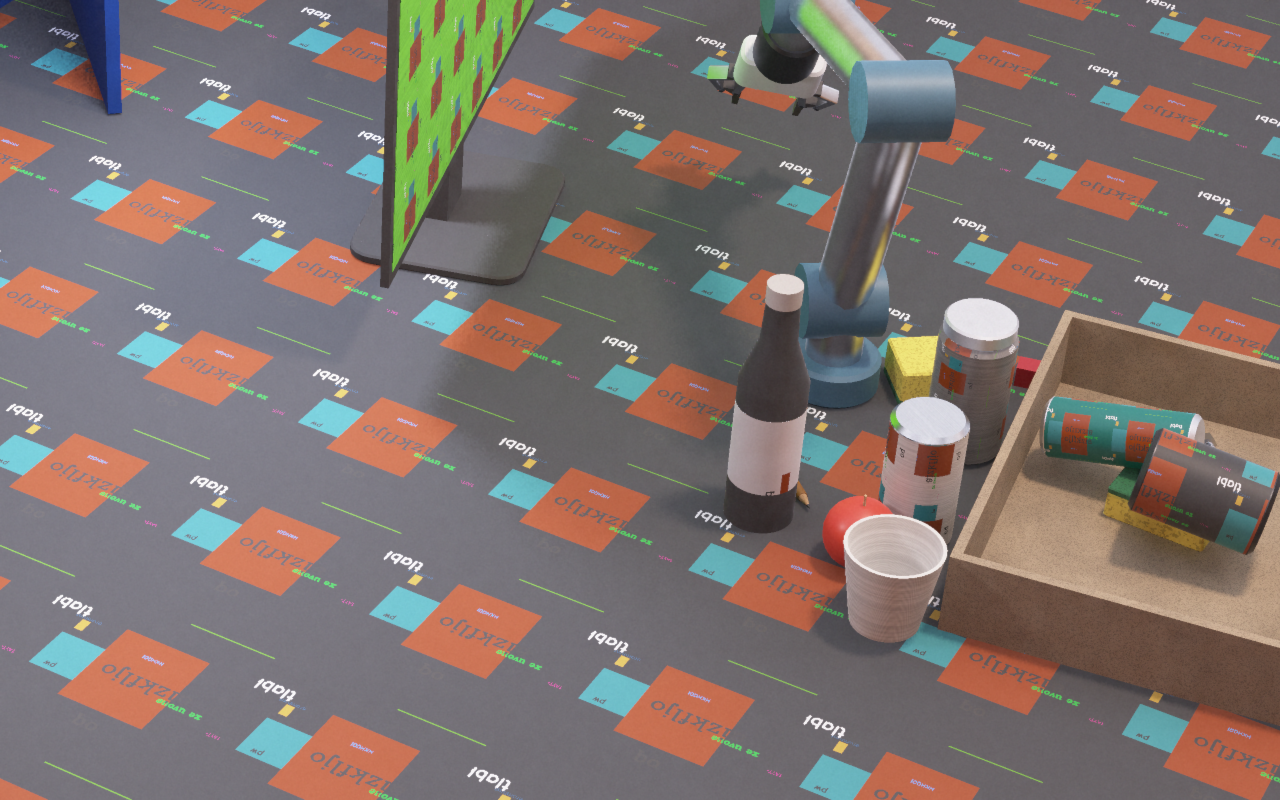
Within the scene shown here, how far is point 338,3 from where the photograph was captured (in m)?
3.243

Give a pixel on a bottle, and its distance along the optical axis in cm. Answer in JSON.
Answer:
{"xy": [769, 417], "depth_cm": 245.3}

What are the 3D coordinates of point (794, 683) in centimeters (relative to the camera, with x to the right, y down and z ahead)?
(12.2, 22.4, 236.4)

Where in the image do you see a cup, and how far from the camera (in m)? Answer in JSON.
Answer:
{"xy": [891, 574], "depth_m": 2.448}

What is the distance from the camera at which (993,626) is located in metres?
2.412

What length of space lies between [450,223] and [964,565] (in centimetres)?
71.9

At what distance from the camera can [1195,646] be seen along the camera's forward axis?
235.3cm

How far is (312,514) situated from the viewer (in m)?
2.497

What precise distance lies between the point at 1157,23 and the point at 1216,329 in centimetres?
62.3

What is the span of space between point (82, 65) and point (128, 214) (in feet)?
0.977

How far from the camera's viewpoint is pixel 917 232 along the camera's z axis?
294.0 cm

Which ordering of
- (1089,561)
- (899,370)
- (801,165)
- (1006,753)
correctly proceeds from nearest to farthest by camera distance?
(1006,753)
(1089,561)
(899,370)
(801,165)

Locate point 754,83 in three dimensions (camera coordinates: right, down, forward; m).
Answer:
(0.109, -0.302, 2.857)

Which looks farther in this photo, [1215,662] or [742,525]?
[742,525]

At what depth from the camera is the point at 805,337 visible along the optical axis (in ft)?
8.695

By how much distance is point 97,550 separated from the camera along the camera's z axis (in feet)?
7.995

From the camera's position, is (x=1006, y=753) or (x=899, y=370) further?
(x=899, y=370)

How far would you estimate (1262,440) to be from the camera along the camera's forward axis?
268.3 centimetres

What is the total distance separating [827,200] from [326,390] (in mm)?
602
